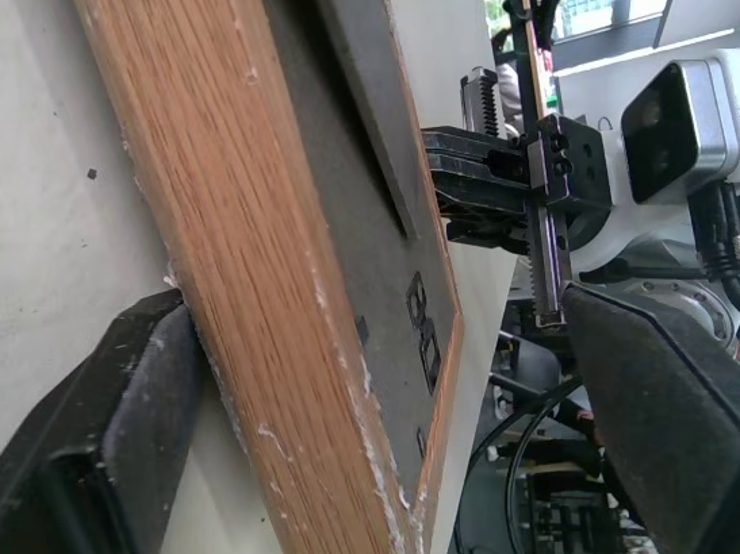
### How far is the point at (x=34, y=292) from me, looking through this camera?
77 millimetres.

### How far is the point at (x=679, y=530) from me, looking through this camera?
68 millimetres.

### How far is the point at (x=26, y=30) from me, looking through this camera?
79 millimetres.

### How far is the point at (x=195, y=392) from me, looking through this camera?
86 millimetres.

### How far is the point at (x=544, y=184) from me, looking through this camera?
203 millimetres.

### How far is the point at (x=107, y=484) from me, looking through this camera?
60 millimetres.

